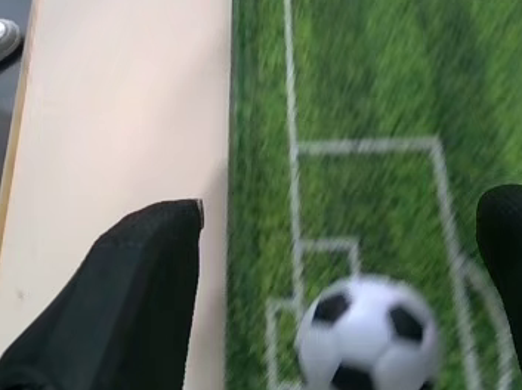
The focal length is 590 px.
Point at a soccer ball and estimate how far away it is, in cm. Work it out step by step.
Location: (365, 341)
Opposite edges: (296, 353), (438, 353)
Apparent size = 438 − 296 = 142 px
True size ≈ 2.5 cm
Distance from the camera = focal length × true size / apparent size = 590 × 2.5 / 142 = 10.4 cm
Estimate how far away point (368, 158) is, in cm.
13.3
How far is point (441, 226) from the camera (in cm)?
12.5
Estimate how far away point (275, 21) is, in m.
0.15
